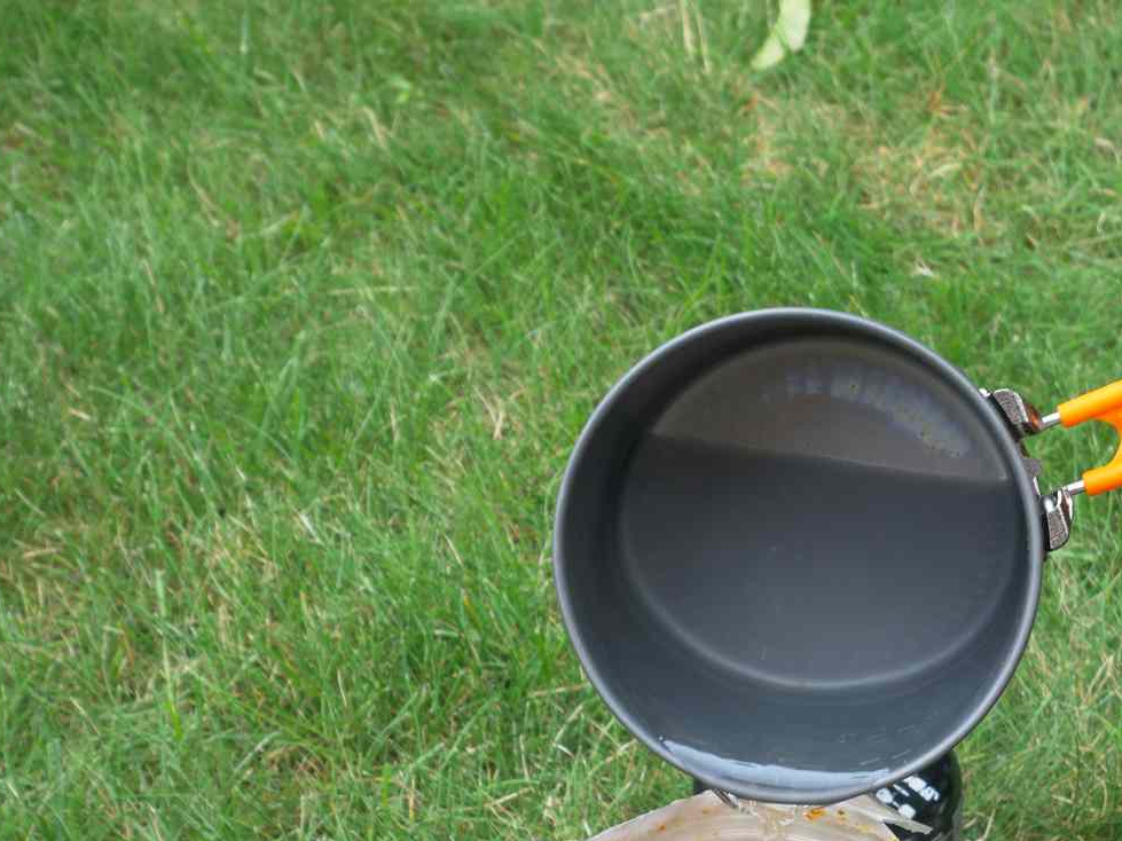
**how long is the pot handle hinge
a: 2cm b: 4cm**
b: 4cm

**Please estimate how far the black cooking pot @ (823, 543) lies from the pot handle hinge @ (1021, 433).
a: 7cm b: 15cm**
a: 7cm

